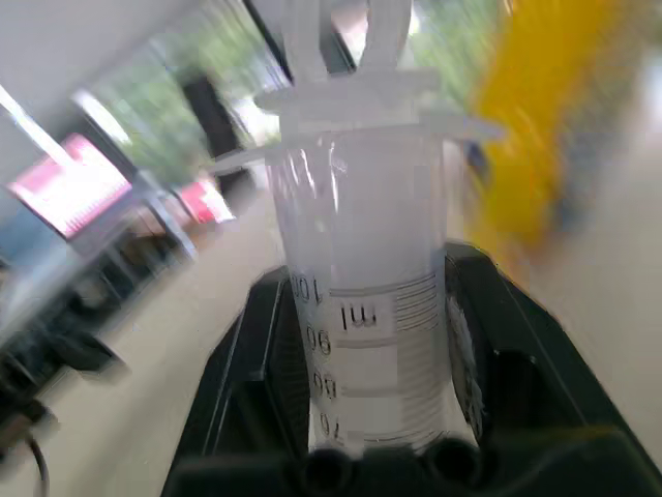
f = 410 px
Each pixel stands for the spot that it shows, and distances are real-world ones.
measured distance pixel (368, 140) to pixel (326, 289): 0.03 m.
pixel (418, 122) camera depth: 0.07 m.
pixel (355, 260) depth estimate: 0.07 m.
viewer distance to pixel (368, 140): 0.07 m.
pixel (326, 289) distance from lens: 0.07 m.
